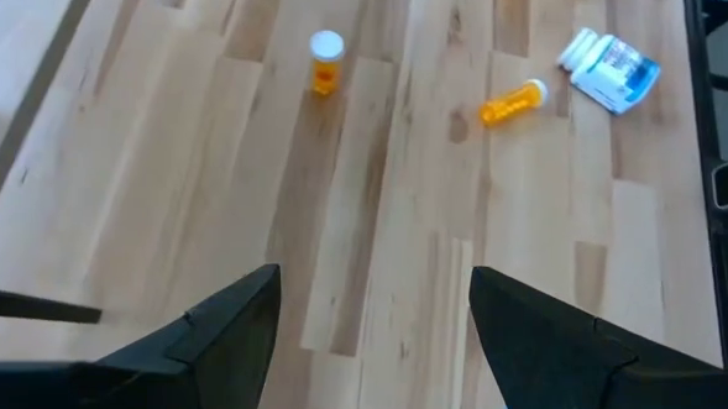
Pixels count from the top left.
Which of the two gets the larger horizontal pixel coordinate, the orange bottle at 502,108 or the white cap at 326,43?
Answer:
The orange bottle.
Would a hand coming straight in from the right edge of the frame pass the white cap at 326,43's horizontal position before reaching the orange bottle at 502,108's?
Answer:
No.
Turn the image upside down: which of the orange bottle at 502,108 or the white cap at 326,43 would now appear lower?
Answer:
The white cap.
